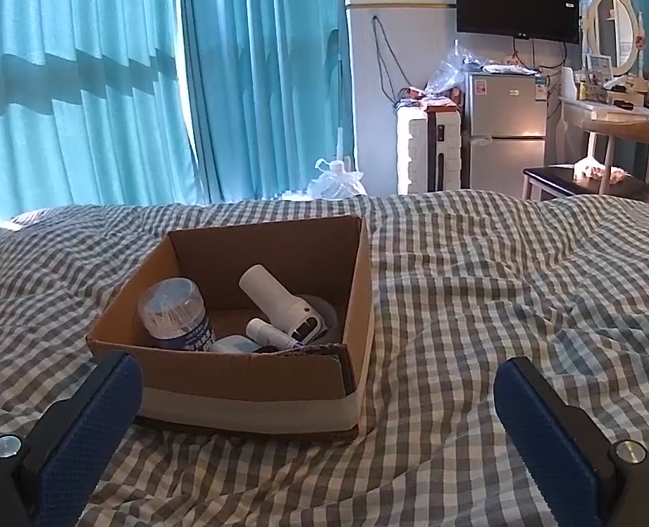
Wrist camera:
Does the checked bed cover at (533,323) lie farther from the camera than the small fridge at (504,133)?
No
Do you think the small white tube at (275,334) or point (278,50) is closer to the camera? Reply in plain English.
The closer one is the small white tube at (275,334).
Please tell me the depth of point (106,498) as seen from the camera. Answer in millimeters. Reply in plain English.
Around 260 millimetres.
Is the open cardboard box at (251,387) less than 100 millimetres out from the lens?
No
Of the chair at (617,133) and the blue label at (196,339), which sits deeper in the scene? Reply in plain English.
It would be the chair.
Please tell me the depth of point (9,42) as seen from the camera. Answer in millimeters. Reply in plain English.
Depth: 901 millimetres.
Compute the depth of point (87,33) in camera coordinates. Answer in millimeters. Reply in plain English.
It's 1262 millimetres away.
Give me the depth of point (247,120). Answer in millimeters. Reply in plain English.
Close to 2378 millimetres.
